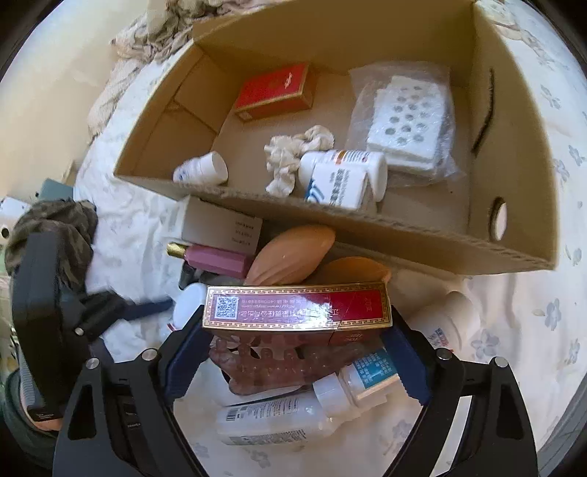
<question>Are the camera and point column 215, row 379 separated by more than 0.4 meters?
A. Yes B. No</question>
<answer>B</answer>
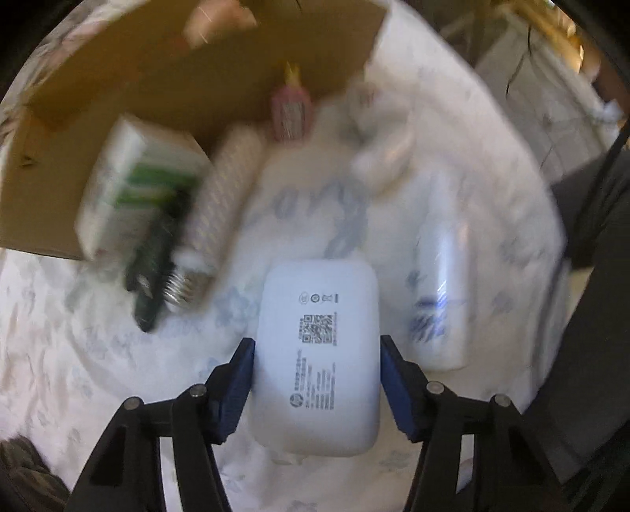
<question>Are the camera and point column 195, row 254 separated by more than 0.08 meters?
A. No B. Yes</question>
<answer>B</answer>
